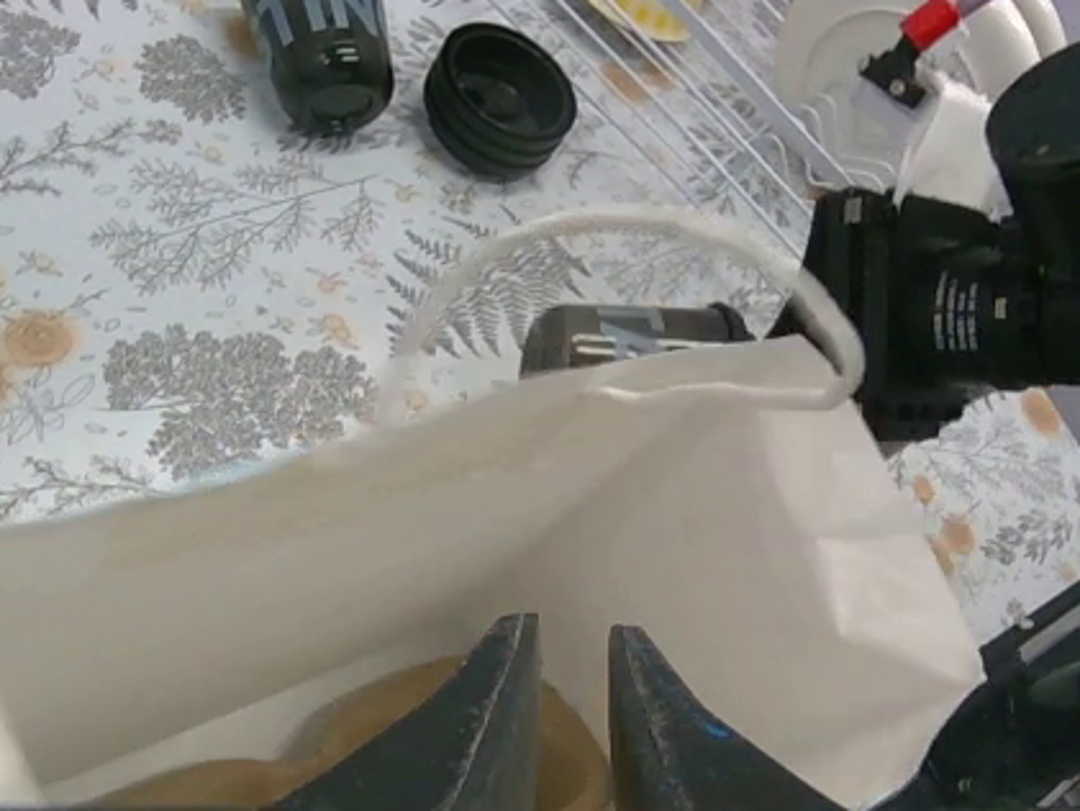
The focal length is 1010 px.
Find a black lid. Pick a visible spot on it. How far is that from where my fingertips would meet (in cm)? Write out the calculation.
Where the fingertips would meet: at (570, 644), depth ~ 14.9 cm
Black lid: at (501, 101), depth ~ 62.1 cm
Forward = object depth - fingertip depth = 62.1 - 14.9 = 47.2 cm
Right of the fingertips ~ -4.7 cm
Down from the fingertips ~ -27.9 cm
Straight-line distance = sqrt(forward**2 + right**2 + down**2) = sqrt(47.2**2 + (-4.7)**2 + (-27.9)**2) = 55.0 cm
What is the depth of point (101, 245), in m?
0.494
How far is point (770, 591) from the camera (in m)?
0.317
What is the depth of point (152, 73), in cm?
55.0
